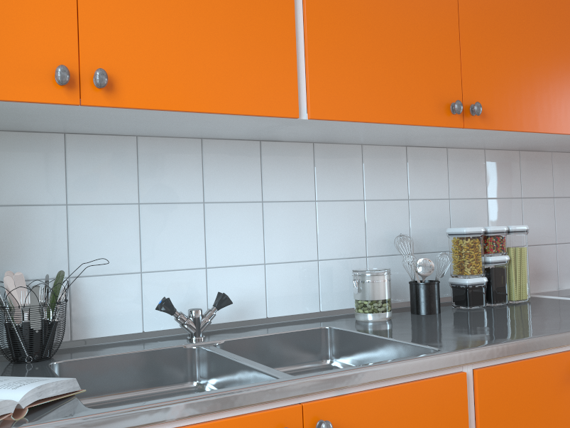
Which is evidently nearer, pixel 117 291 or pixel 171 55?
pixel 171 55

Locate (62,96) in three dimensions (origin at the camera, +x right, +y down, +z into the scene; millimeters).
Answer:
(-452, -238, 1284)

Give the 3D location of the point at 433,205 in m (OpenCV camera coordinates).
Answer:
(0.52, -0.03, 2.21)

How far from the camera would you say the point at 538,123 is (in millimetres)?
1959

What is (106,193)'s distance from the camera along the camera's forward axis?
1.67 m

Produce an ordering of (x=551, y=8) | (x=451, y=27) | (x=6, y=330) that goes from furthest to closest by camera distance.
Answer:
(x=551, y=8)
(x=451, y=27)
(x=6, y=330)

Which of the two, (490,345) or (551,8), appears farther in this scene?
(551,8)

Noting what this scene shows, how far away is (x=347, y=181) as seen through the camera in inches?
80.3

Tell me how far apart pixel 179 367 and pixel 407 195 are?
1.00 m

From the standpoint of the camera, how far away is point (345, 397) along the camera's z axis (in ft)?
3.96

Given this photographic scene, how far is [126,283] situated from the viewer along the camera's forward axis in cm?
169

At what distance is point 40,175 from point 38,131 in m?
0.11

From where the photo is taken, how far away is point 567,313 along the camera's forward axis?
183cm

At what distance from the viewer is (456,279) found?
2.03 m

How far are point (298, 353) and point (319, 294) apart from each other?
282 mm

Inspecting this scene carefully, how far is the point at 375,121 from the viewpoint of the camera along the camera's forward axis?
1.66 metres

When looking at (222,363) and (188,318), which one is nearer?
(222,363)

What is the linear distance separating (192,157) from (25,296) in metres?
0.58

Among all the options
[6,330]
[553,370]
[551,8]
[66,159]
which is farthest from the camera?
[551,8]

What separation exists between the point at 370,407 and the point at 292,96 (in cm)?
75

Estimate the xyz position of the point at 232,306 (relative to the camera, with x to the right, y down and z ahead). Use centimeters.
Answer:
(-15, 27, 183)

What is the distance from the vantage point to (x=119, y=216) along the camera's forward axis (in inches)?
66.4

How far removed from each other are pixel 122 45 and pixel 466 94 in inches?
39.1
